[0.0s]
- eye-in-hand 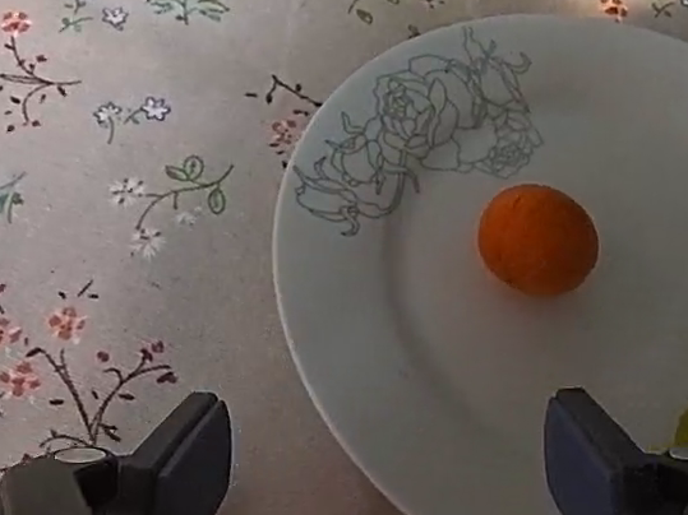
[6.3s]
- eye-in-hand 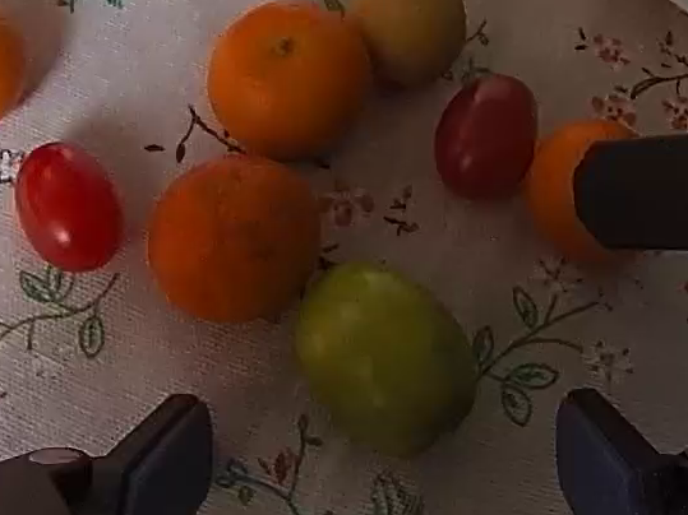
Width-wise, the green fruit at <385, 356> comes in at 27 millimeters.
